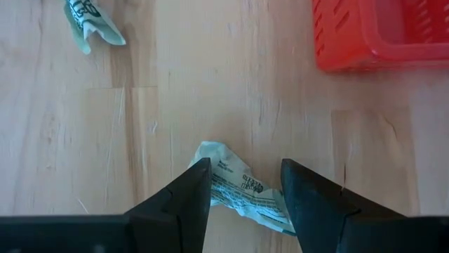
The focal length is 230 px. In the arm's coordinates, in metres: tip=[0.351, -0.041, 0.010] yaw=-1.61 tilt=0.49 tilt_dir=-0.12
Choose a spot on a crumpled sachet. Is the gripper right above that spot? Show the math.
Crumpled sachet: at (238, 189)
Going straight down, the gripper lands at: (247, 168)
Offset right in the image: about -0.005 m
Offset up in the image: about -0.009 m
Image right, in the arm's axes = (cos(yaw), sin(yaw)) = (cos(-1.61), sin(-1.61)) = (-0.039, -0.999)
Image up, in the arm's axes = (-sin(yaw), cos(yaw)) = (0.999, -0.039)
Move = offset right * image right + offset up * image up = -0.005 * (-0.039, -0.999) + (-0.009) * (0.999, -0.039) = (-0.009, 0.005) m
Goal = tip + move = (0.351, -0.041) + (-0.009, 0.005) = (0.342, -0.036) m
Distance to move = sqrt((-0.009)^2 + 0.005^2) = 0.010 m
Lined up (within 0.02 m)? 0.010 < 0.02, so yes
